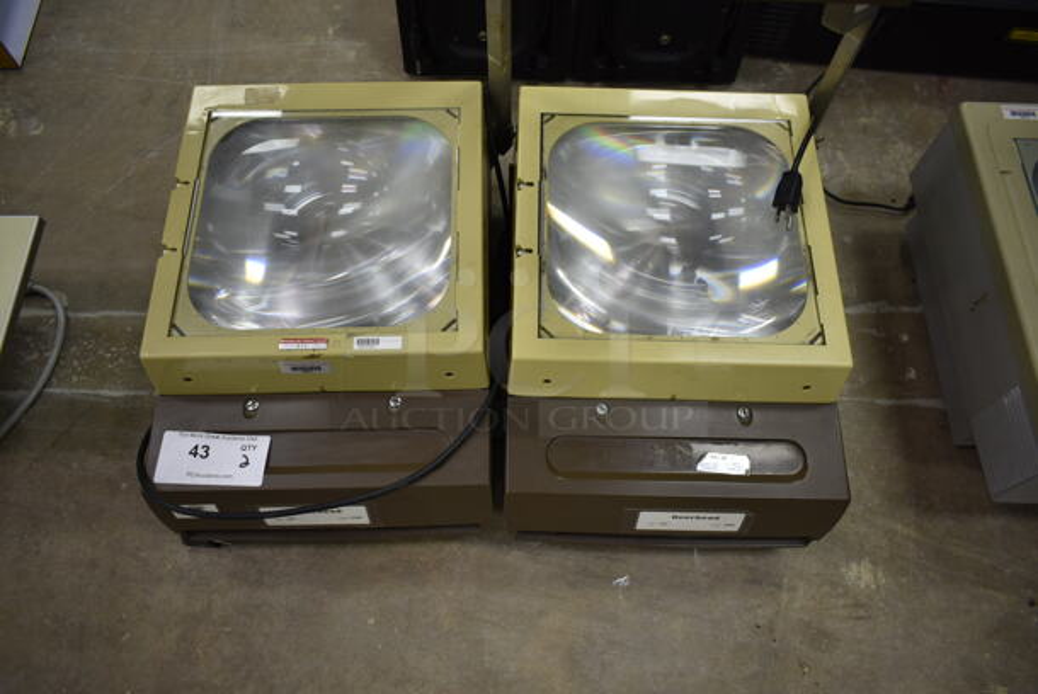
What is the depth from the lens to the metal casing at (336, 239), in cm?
85.5
